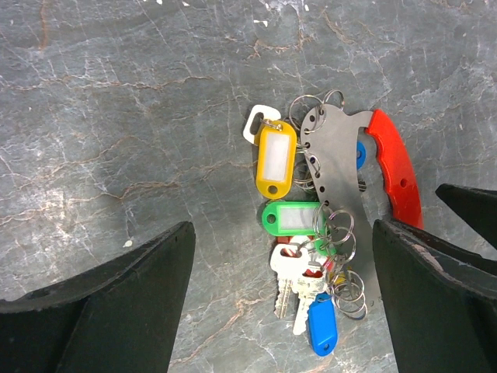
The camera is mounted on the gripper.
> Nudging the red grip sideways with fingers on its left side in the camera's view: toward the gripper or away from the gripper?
away from the gripper
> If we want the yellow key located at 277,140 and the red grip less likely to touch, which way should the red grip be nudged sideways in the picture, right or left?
right
